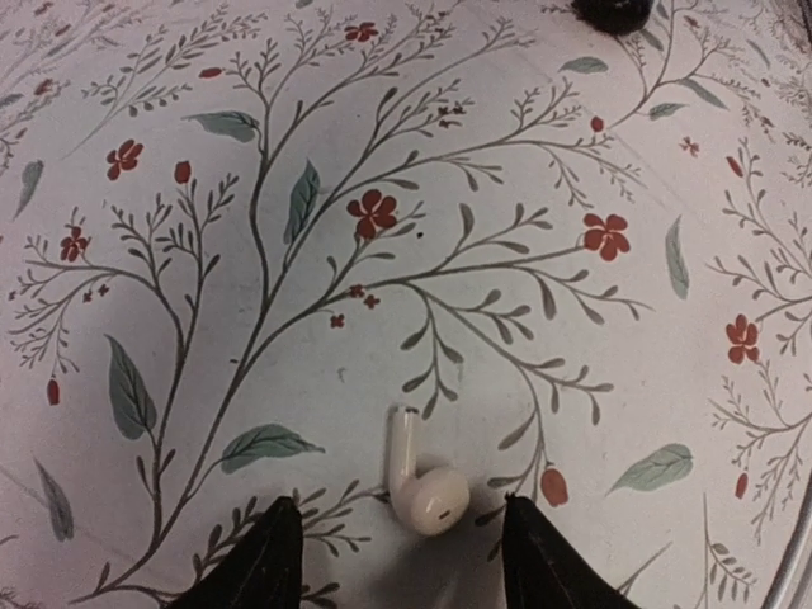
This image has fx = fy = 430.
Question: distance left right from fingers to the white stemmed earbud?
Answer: Right by 0.6 centimeters

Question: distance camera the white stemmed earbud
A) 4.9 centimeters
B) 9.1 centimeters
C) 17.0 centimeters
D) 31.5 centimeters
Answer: B

